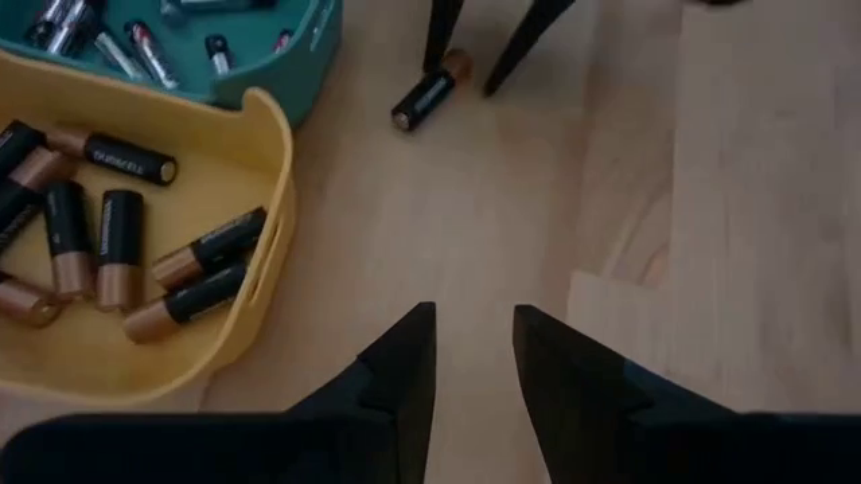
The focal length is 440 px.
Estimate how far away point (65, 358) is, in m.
0.16
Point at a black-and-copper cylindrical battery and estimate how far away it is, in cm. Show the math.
Pixel: (121, 244)
Edge pixels: (119, 310), (122, 190)
Size in the image = √((122 − 119)² + (310 − 190)²) = 120 px
Physical size ≈ 4.8 cm
Distance from the camera = focal length × physical size / size in the image = 440 × 4.8 / 120 = 17.6 cm
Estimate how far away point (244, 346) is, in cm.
15.1
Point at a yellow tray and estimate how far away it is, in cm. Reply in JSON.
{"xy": [73, 362], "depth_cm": 16.3}
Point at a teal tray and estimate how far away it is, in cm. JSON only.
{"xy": [288, 73], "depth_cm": 16.3}
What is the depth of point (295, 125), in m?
0.20
